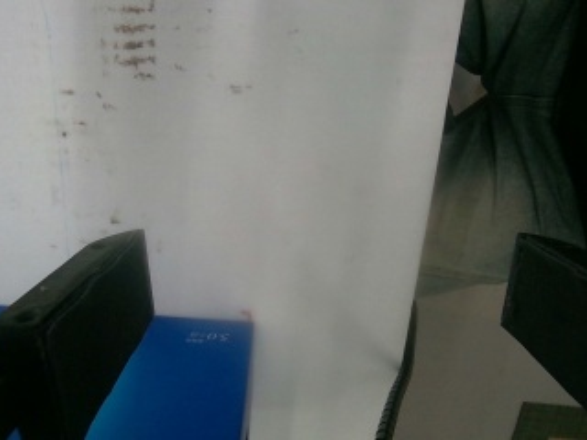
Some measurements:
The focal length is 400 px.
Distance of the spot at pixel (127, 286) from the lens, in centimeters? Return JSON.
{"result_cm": 8.4}

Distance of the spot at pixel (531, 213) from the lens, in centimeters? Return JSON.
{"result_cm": 43.6}

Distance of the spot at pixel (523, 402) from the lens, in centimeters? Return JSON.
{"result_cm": 117.7}

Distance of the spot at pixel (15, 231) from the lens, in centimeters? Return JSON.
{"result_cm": 32.2}

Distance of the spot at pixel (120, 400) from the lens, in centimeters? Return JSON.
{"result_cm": 24.4}

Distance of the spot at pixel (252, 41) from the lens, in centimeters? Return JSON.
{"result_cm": 29.2}

